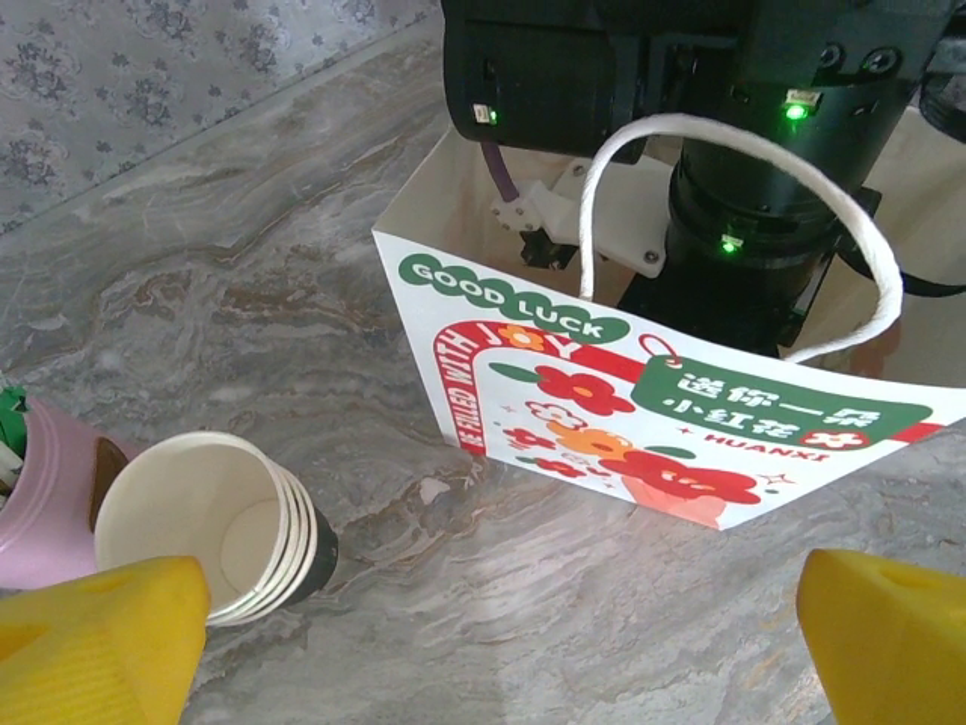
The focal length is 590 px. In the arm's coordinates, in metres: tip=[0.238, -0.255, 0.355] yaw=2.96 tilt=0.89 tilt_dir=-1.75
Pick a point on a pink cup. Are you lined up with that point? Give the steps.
Pink cup: at (46, 500)
Spot straight below the gripper: (501, 632)
Error right in the picture ≈ -0.233 m
Error up in the picture ≈ 0.058 m
Picture right, in the arm's axes = (cos(yaw), sin(yaw)) = (cos(2.96), sin(2.96)) = (-0.984, 0.181)
Picture up, in the arm's axes = (-sin(yaw), cos(yaw)) = (-0.181, -0.984)
Move = error right × picture right + error up × picture up = -0.233 × (-0.984, 0.181) + 0.058 × (-0.181, -0.984) = (0.219, -0.099) m
Goal = tip + move = (0.238, -0.255) + (0.219, -0.099) = (0.457, -0.354) m
Length of the move = √(0.219² + (-0.099)²) = 0.240 m
Lined up (within 0.02 m)? 0.240 ≥ 0.02, so no
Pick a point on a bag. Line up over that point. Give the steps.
Bag: at (679, 410)
Spot straight below the gripper: (501, 632)
Error right in the picture ≈ 0.079 m
Error up in the picture ≈ 0.085 m
Picture right, in the arm's axes = (cos(yaw), sin(yaw)) = (cos(2.96), sin(2.96)) = (-0.984, 0.181)
Picture up, in the arm's axes = (-sin(yaw), cos(yaw)) = (-0.181, -0.984)
Move = error right × picture right + error up × picture up = 0.079 × (-0.984, 0.181) + 0.085 × (-0.181, -0.984) = (-0.093, -0.069) m
Goal = tip + move = (0.238, -0.255) + (-0.093, -0.069) = (0.145, -0.324) m
Length of the move = √((-0.093)² + (-0.069)²) = 0.116 m
Lined up to begin with (within 0.02 m)? 0.116 ≥ 0.02, so no
